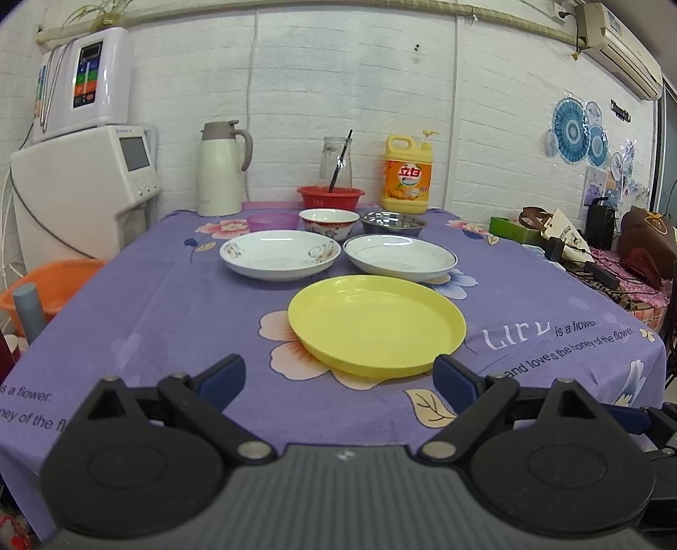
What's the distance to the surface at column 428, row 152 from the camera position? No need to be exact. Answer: 87 centimeters
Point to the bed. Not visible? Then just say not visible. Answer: not visible
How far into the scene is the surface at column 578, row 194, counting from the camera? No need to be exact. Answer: 120 centimeters
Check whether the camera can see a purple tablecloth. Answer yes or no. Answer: yes
